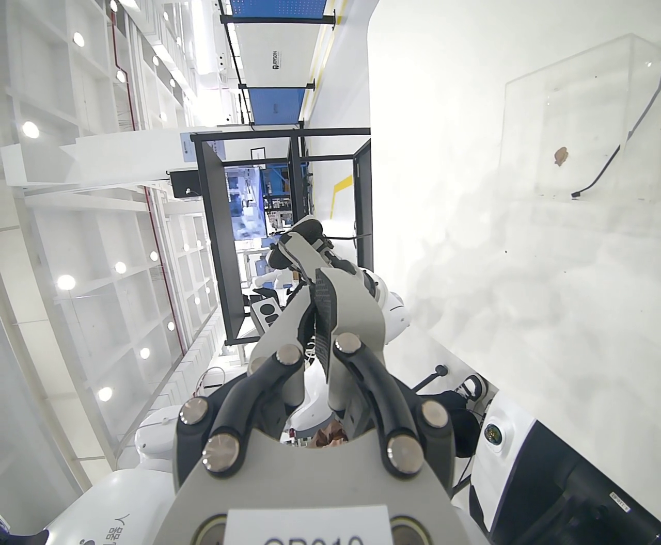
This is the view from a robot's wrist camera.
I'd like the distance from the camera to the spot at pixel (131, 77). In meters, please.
3.40
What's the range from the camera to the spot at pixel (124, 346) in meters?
3.50
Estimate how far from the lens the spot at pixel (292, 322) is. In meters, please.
0.10
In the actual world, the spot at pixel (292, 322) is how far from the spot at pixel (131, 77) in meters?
5.28
